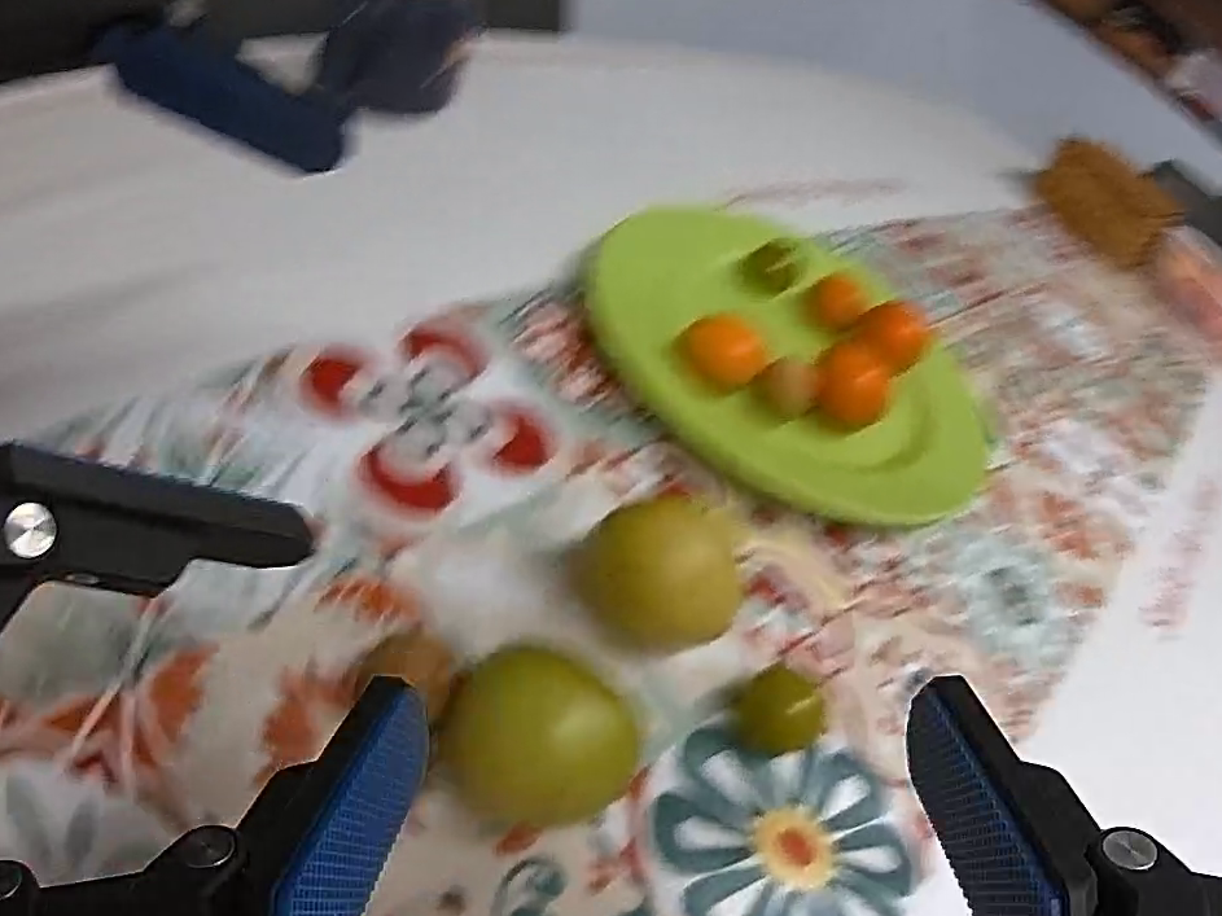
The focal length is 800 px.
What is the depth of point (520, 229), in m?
0.391
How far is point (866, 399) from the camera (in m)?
0.347
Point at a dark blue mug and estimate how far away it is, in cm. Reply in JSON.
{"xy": [395, 29], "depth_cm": 37.6}
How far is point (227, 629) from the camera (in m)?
0.203
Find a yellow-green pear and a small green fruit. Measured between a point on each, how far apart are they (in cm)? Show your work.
Yellow-green pear: at (658, 573), depth ≈ 22.7 cm
Small green fruit: at (778, 706), depth ≈ 23.5 cm
Offset across the image ≈ 5.6 cm
Depth offset = 23.5 − 22.7 = 0.8 cm
Distance = √(offset across the image² + depth offset²) = √(5.6² + 0.8²) = 5.7 cm
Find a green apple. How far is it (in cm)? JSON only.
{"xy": [535, 731], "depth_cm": 17.9}
